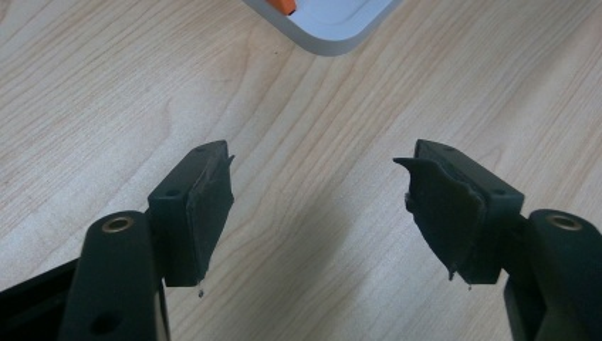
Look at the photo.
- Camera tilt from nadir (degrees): 16
